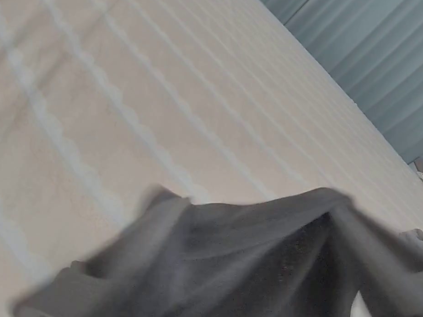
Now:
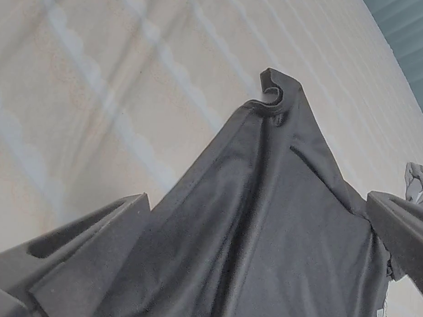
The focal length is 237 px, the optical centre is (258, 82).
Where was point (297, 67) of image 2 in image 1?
[209, 163]
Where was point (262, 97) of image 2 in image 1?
[133, 225]
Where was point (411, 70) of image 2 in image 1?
[382, 119]
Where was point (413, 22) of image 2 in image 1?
[372, 69]
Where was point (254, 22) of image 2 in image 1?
[133, 111]
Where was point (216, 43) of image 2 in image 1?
[57, 151]
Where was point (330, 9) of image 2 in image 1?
[269, 75]
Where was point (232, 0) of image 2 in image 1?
[101, 85]
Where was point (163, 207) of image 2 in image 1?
out of view
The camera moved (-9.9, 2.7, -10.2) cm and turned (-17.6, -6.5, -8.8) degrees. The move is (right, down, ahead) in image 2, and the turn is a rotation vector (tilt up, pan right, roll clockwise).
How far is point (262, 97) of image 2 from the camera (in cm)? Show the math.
In image 1: (133, 225)
Lens distortion: too large to triangulate
Depth by eye ≈ 30.0 cm
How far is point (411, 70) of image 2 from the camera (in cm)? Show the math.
In image 1: (382, 119)
Lens distortion: too large to triangulate
Depth by eye ≈ 147.1 cm
